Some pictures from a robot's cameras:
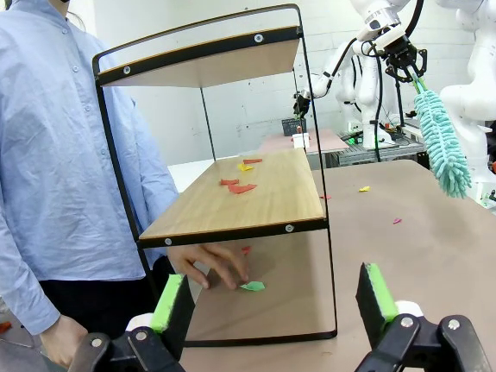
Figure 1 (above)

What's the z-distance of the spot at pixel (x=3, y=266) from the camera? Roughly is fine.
Approx. 32 cm
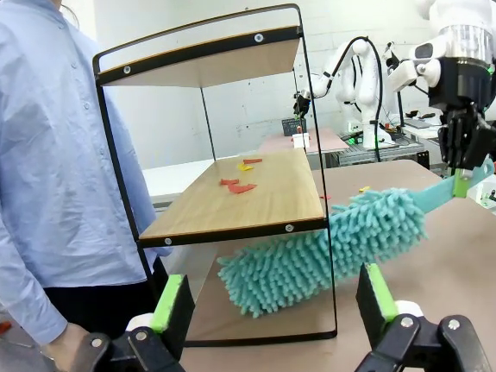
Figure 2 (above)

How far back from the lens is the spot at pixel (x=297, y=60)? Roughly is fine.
Approx. 336 cm
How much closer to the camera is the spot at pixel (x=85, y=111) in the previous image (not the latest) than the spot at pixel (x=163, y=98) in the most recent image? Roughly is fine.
228 cm
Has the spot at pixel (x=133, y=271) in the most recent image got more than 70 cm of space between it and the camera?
No
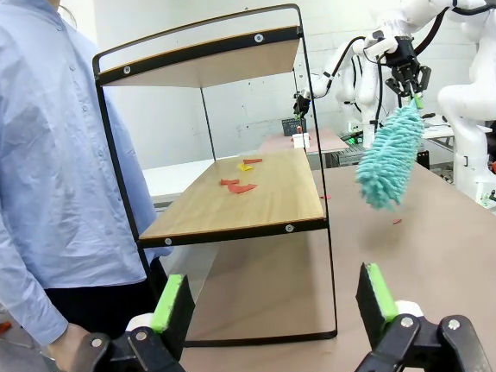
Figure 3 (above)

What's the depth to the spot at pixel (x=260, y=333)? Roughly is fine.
Approx. 37 cm
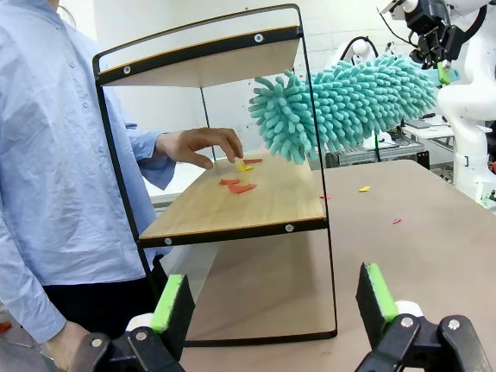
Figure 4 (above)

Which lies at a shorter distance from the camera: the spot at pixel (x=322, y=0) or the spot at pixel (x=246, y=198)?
The spot at pixel (x=246, y=198)
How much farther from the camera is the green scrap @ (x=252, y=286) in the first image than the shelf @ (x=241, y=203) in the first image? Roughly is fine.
Approx. 10 cm
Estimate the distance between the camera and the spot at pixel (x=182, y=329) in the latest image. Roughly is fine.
Approx. 12 cm
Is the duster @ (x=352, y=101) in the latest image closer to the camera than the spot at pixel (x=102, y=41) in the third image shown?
Yes
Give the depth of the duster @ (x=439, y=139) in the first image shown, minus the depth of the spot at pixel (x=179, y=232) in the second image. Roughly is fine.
17 cm
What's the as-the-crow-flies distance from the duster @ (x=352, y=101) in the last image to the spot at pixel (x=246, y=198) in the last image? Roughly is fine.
Approx. 18 cm
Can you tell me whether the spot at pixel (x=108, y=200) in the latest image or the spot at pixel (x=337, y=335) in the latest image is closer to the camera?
The spot at pixel (x=337, y=335) in the latest image
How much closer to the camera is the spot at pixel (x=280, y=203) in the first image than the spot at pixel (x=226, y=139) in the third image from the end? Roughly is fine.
331 cm
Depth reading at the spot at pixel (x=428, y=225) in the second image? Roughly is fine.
Approx. 55 cm
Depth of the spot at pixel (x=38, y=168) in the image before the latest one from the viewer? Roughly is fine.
Approx. 38 cm
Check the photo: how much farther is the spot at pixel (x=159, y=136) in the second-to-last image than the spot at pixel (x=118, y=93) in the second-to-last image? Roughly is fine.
Approx. 58 cm
